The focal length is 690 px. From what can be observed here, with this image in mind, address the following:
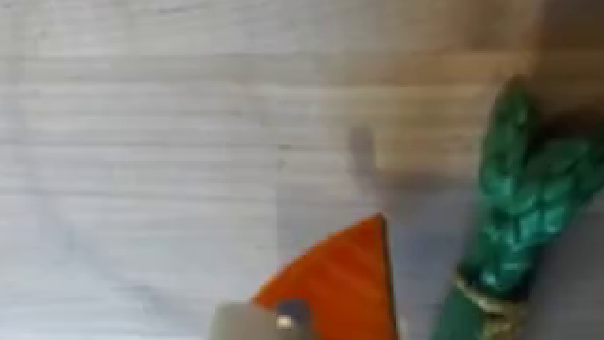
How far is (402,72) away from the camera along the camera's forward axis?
0.626 feet

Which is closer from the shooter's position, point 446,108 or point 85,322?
point 446,108

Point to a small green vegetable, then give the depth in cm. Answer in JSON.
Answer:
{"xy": [504, 278], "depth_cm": 17.6}

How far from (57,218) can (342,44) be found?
4.21 inches

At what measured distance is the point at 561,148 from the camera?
6.49 inches

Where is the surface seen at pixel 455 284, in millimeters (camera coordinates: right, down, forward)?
(43, 32, 188)

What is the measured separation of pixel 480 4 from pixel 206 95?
8.1 centimetres

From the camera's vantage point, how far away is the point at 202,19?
20.1 centimetres

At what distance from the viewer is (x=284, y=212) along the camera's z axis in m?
0.209

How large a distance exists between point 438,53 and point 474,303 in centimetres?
6.8

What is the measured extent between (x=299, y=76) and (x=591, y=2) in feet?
0.263

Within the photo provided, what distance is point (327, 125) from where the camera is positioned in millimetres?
199

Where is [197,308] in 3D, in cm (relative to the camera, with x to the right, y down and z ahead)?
(-3.4, 4.5, 22.4)

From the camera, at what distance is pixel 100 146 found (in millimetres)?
217

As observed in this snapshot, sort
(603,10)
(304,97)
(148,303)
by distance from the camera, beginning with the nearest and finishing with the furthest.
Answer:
1. (603,10)
2. (304,97)
3. (148,303)

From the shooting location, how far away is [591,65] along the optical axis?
0.179 m

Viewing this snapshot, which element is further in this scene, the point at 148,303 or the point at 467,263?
the point at 148,303

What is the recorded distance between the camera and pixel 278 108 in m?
0.201
